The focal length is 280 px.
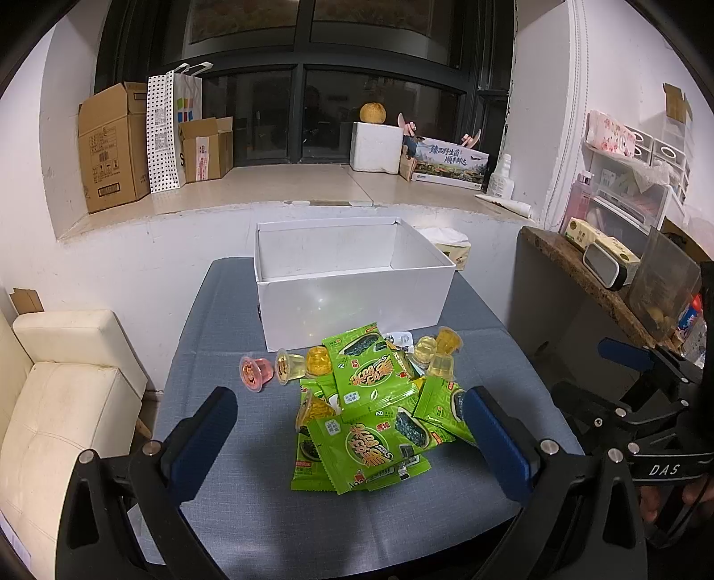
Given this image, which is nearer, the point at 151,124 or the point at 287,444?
the point at 287,444

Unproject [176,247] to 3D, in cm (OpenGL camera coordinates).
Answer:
(-41.4, 14.4, -54.1)

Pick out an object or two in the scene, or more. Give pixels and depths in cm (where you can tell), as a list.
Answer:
- brown-topped counter (594, 281)
- cream sofa (67, 402)
- open white box (353, 304): 37.1 cm
- grey-blue table (250, 491): 22.5 cm

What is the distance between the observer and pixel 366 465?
8.61 inches

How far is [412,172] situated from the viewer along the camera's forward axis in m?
0.801

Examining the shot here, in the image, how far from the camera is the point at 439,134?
3.197 ft

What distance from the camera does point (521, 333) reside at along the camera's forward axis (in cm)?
101.2

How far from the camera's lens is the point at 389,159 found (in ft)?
2.793

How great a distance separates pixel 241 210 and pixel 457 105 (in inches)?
40.59

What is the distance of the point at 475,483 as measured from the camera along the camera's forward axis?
0.808ft

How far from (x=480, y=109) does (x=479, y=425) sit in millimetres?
1270

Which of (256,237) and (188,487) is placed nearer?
(188,487)

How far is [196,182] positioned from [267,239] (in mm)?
510

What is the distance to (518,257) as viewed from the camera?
2.465ft

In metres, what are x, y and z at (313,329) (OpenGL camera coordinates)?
(-0.053, -0.030, -0.380)

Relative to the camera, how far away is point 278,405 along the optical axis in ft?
1.038

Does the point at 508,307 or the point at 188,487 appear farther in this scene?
the point at 508,307

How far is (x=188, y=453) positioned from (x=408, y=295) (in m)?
0.359
